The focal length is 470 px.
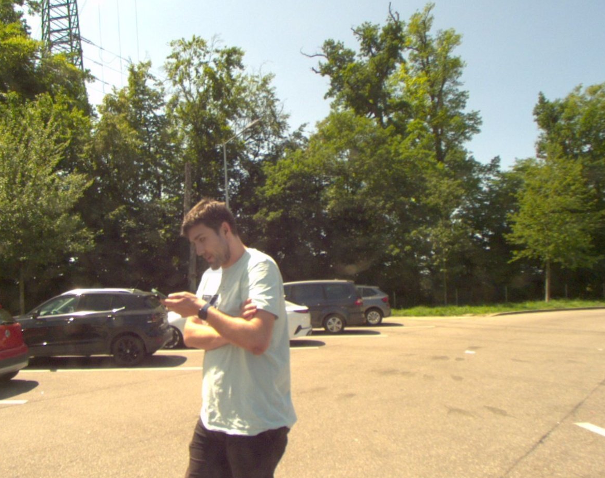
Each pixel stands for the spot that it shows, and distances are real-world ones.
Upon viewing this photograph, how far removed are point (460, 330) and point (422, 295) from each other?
65.2 ft

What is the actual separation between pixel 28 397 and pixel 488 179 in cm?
4136

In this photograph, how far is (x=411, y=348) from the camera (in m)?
12.3

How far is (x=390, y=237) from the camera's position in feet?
91.1

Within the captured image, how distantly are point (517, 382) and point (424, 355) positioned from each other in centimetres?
317

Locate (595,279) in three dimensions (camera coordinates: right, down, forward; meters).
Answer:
(21.97, 3.41, 40.14)

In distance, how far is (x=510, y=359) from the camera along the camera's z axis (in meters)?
10.3

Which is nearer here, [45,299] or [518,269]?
[45,299]

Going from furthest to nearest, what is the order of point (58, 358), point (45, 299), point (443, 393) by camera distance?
point (45, 299) → point (58, 358) → point (443, 393)

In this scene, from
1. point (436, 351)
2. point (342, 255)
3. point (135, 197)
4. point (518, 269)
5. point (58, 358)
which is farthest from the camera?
point (518, 269)

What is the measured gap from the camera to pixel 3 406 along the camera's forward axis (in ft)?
20.3

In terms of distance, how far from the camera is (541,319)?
2075 cm

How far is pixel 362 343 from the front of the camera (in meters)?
13.3

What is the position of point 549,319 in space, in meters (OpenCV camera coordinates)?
(9.74, 3.37, 20.64)

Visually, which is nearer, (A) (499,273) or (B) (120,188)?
(B) (120,188)

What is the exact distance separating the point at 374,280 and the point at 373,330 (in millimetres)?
13724

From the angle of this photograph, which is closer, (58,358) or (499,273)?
(58,358)

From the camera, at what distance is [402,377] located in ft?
27.7

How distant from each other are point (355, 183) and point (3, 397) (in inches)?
1037

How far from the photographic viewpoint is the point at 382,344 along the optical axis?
13096 mm

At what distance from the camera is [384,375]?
339 inches

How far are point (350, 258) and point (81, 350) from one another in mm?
20833

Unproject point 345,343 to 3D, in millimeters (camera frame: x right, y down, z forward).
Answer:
(1135, 2940, 13306)
